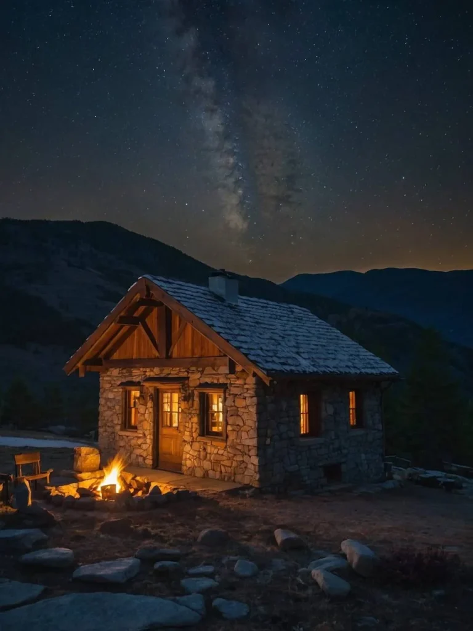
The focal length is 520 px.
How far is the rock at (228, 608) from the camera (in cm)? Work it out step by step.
Edges: (212, 605), (249, 612)
Actual span ≈ 37.8 cm
Apparent span = sqrt((249 - 212)^2 + (612 - 605)^2) = 38 px
Distance from the camera = focal length * actual span / apparent span = 520 * 37.8 / 38 = 517.3 cm
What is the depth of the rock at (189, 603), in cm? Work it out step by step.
Edges: (172, 597), (204, 613)
Actual span ≈ 36.4 cm
Apparent span = sqrt((204 - 172)^2 + (613 - 597)^2) = 36 px
Distance from the camera = focal length * actual span / apparent span = 520 * 36.4 / 36 = 525.8 cm
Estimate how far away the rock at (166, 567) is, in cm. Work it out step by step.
Edges: (153, 567), (180, 566)
Actual span ≈ 32.1 cm
Apparent span = sqrt((180 - 153)^2 + (567 - 566)^2) = 27 px
Distance from the camera = focal length * actual span / apparent span = 520 * 32.1 / 27 = 618.2 cm
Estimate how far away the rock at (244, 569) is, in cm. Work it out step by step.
Edges: (233, 568), (258, 568)
Actual span ≈ 29.8 cm
Apparent span = 258 - 233 = 25 px
Distance from the camera = focal length * actual span / apparent span = 520 * 29.8 / 25 = 619.8 cm
